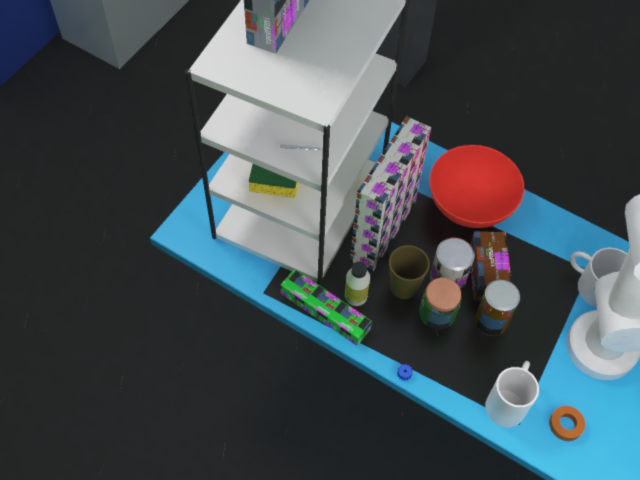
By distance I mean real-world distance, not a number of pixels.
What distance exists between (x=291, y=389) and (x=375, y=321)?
857mm

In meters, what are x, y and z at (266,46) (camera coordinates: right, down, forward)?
(-0.086, -0.313, 1.416)

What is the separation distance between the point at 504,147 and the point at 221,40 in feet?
5.774

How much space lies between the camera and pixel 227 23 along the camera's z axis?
1.455m

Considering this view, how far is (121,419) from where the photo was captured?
2.485 m

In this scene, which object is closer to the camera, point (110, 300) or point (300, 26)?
point (300, 26)

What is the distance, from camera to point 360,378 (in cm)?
256.4

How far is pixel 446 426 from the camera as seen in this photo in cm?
249.5

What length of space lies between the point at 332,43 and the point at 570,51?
6.727 ft

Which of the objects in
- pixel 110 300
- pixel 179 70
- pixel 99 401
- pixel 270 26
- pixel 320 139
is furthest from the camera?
pixel 179 70

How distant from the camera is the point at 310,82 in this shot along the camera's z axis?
139.4cm

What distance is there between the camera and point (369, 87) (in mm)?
1607

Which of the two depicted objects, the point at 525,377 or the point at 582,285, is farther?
the point at 582,285

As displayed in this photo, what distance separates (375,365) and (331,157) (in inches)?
17.17

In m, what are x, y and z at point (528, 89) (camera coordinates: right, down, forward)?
(0.747, -0.539, 3.140)

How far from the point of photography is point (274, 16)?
1.350m

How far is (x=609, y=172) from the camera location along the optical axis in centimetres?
296.1
